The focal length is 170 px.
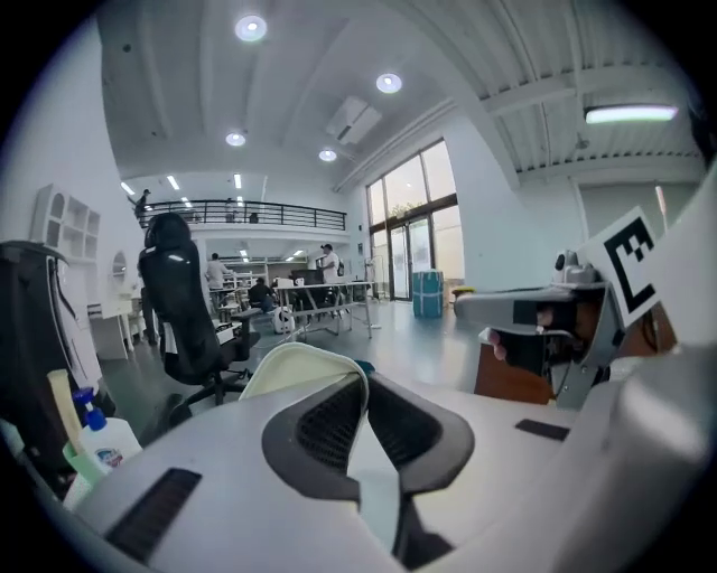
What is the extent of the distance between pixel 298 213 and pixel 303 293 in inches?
204.31

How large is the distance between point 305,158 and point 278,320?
6.509 m

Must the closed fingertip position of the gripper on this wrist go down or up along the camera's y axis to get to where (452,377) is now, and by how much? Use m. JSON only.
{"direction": "down", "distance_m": 0.679}

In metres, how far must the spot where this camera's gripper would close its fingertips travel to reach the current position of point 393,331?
2.432

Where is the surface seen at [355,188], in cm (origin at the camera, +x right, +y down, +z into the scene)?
(-16.4, -399.9, 615.8)

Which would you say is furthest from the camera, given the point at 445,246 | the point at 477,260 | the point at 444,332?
the point at 445,246

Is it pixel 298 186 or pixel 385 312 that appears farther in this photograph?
pixel 298 186

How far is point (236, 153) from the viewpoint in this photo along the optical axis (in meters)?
4.203

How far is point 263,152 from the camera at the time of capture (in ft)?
15.379

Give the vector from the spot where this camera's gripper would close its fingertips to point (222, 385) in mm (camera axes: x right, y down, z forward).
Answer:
(-914, 589, 730)

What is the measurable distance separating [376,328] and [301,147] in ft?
22.443

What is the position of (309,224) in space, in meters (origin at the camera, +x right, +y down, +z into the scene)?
(-1.968, -2.532, 6.264)

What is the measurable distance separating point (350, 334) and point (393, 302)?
2.817m

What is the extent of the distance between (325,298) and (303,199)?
5.260 metres

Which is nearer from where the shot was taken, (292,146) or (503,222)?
(503,222)

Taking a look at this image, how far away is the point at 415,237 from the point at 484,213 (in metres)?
2.064

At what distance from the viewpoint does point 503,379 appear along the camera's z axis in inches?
24.22

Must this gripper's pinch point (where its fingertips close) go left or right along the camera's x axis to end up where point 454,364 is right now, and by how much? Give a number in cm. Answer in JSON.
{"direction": "right", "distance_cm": 87.4}

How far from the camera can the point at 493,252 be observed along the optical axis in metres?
2.744

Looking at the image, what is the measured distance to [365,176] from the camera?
554.4 centimetres

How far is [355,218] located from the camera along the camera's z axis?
6.298m

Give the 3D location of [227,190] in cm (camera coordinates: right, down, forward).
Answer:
(-539.2, -401.4, 530.1)

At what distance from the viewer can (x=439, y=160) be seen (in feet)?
11.614

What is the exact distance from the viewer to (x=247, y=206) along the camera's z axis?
208.61 inches

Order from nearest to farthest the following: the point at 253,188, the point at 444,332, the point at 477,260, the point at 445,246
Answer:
the point at 444,332, the point at 477,260, the point at 445,246, the point at 253,188

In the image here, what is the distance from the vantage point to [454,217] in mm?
3623

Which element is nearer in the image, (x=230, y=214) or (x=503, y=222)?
(x=503, y=222)
